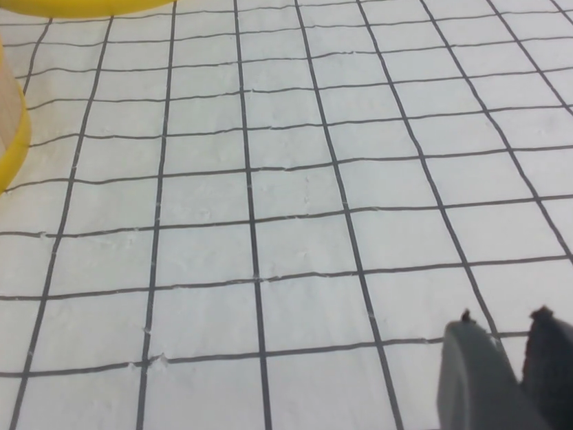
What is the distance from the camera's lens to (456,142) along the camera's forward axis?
1.189ft

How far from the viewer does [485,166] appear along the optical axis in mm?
346

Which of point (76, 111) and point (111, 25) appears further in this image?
point (111, 25)

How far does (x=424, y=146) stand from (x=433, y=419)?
6.71 inches

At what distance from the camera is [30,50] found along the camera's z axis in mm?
455

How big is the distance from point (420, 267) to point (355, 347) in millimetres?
55

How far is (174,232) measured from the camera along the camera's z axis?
12.35 inches

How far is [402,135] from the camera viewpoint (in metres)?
0.368

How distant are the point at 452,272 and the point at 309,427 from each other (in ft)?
0.337

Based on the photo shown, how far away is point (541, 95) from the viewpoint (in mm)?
395

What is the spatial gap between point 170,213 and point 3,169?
0.099m

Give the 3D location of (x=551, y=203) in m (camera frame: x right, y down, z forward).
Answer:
(0.134, -0.006, 0.323)

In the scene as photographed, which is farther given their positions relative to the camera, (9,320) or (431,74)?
(431,74)

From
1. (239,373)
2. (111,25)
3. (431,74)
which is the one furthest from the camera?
(111,25)

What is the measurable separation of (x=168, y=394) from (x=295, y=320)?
0.062 metres

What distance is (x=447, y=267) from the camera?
29.3cm

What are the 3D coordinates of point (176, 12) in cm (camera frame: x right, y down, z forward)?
(-8.7, -16.1, 49.5)

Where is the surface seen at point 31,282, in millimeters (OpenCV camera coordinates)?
(-121, 32, 292)

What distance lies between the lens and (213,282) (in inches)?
11.37

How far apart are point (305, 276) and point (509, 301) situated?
0.295 ft

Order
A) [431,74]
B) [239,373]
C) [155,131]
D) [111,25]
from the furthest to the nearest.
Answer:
[111,25], [431,74], [155,131], [239,373]

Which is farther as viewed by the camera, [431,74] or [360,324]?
[431,74]

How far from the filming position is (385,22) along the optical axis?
18.59 inches
